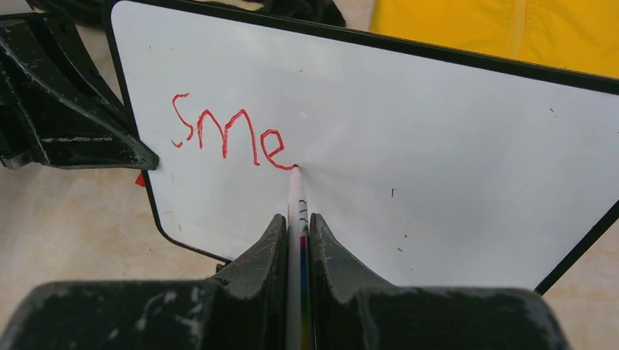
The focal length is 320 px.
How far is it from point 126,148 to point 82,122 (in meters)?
0.033

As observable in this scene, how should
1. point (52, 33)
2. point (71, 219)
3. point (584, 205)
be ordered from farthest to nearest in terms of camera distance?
point (71, 219) > point (52, 33) > point (584, 205)

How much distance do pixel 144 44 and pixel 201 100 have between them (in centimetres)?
4.6

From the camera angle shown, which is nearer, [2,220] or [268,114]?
[268,114]

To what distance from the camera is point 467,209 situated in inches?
7.27

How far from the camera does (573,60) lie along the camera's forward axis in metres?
0.311

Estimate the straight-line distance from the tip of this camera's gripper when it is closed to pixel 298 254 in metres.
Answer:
0.045

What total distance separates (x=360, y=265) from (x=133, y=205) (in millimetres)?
327

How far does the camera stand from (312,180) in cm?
20.8

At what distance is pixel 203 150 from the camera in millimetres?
225

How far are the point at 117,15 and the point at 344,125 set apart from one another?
0.489ft

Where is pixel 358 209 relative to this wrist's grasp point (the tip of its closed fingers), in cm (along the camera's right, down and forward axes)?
(3.6, 0.1, 6.1)

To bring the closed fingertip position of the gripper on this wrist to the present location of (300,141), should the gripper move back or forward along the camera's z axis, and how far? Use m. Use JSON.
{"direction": "forward", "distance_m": 0.045}

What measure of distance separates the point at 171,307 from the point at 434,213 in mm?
185

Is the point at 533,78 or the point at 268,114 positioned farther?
the point at 268,114

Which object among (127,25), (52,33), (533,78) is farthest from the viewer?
(52,33)

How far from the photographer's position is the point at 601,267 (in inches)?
11.20

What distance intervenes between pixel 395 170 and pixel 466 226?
0.187ft

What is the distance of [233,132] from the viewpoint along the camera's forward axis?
20.6 cm

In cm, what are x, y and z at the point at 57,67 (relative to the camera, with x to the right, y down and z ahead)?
(-18.1, -7.9, 22.3)

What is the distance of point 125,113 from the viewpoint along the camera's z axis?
0.227m

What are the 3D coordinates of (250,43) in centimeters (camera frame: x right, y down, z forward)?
(-3.2, -7.2, 16.9)

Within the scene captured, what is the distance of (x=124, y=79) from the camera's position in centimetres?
20.9

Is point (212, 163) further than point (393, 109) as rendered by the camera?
Yes

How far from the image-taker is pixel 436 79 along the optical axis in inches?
5.94

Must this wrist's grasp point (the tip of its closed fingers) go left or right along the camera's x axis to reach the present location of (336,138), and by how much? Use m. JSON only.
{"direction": "right", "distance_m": 0.020}

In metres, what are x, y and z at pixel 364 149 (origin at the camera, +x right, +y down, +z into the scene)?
(0.032, -0.016, 0.183)
